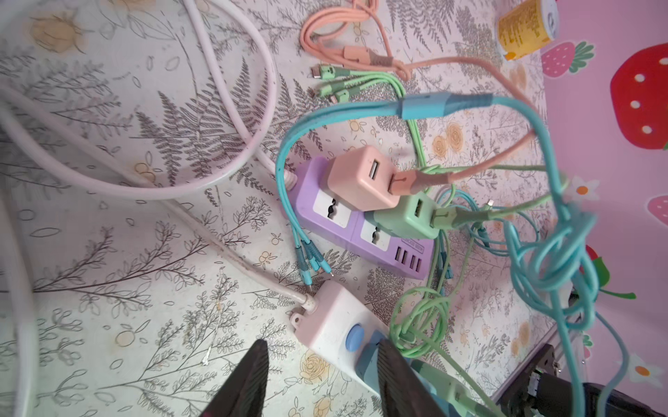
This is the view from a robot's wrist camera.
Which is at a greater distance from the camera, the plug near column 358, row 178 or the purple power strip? the purple power strip
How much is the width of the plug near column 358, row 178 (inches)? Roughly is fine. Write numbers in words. two inches
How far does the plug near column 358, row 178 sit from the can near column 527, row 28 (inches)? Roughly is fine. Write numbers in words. eighteen inches
